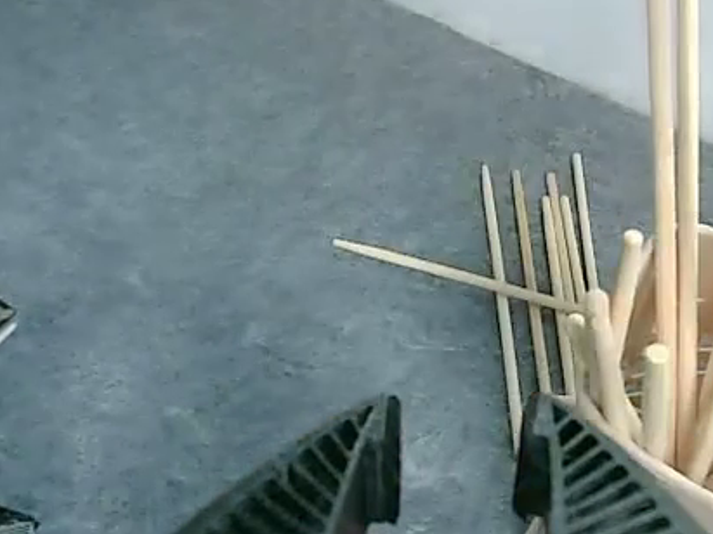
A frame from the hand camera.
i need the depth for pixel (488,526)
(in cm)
In camera coordinates, pixel (488,526) has a depth of 32.6 centimeters.
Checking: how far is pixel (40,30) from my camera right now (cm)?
Pixel (40,30) lies at roughly 56.6 centimeters from the camera.
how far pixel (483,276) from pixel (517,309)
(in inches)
The direct distance between pixel (483,276) and pixel (517,309) works out to 1.1 inches.
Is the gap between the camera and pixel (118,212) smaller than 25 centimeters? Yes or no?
No.
